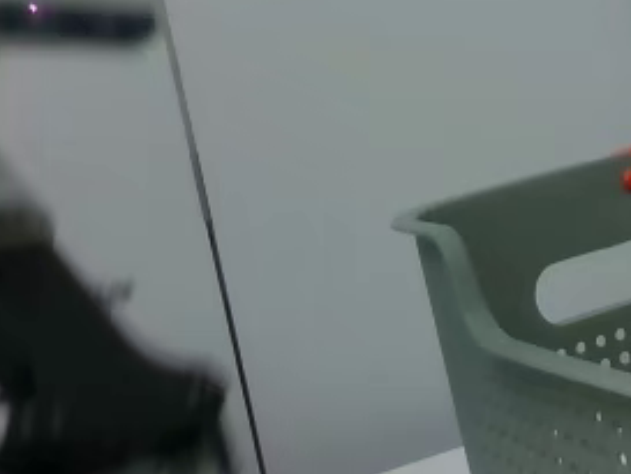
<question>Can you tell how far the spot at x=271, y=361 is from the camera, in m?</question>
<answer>0.910</answer>
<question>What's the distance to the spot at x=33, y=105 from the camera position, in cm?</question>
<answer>85.7</answer>
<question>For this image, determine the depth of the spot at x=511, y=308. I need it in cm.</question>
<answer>56.3</answer>
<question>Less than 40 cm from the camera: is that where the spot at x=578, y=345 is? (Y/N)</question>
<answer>N</answer>
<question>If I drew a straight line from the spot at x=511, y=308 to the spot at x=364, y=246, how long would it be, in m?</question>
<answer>0.350</answer>
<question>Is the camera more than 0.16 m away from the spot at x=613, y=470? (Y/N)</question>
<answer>Y</answer>
